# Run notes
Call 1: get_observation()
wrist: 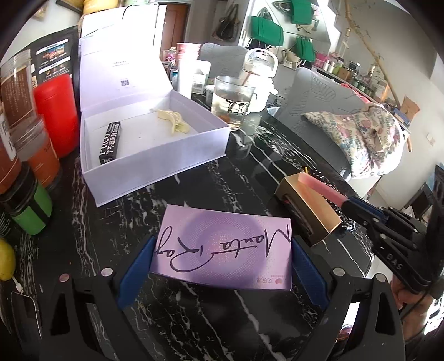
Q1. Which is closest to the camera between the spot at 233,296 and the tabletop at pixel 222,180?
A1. The spot at 233,296

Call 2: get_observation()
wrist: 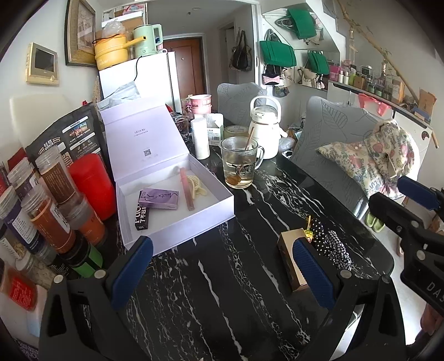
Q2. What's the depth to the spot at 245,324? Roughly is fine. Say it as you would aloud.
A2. One hundred eighty-seven millimetres

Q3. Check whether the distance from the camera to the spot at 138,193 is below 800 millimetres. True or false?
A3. True

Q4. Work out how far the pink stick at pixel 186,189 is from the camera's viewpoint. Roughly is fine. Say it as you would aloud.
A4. Three hundred ninety-five millimetres

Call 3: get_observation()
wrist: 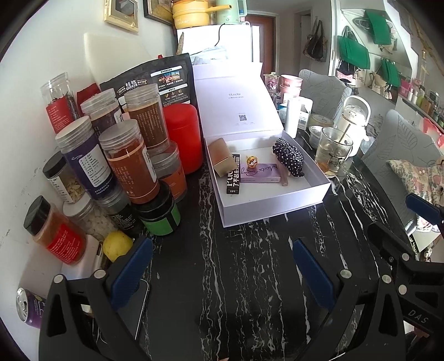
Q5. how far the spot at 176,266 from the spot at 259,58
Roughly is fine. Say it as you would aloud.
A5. One thousand one hundred seventy-eight millimetres

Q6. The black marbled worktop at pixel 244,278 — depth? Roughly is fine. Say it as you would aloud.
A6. Two hundred thirty-six millimetres

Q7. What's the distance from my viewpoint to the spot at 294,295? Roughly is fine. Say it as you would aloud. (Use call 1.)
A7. One hundred fifty-three millimetres

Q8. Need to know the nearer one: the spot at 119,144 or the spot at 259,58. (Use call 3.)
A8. The spot at 119,144

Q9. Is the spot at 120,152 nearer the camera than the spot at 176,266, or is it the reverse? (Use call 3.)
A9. The spot at 120,152

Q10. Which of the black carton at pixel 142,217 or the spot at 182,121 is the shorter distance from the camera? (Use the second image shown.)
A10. The black carton at pixel 142,217

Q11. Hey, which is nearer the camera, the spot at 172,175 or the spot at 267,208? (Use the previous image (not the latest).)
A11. The spot at 267,208

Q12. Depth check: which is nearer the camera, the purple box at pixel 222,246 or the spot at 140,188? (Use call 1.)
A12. The purple box at pixel 222,246

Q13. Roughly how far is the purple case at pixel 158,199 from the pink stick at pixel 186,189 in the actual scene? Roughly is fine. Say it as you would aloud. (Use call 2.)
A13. Seventy millimetres

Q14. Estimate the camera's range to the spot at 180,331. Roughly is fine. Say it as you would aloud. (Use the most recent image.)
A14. One hundred seventy-eight millimetres

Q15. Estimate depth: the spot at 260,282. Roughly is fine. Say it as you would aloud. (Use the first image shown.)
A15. Eighty-seven millimetres

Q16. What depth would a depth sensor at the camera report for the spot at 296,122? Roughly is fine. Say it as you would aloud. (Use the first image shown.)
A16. Five hundred seventy-nine millimetres

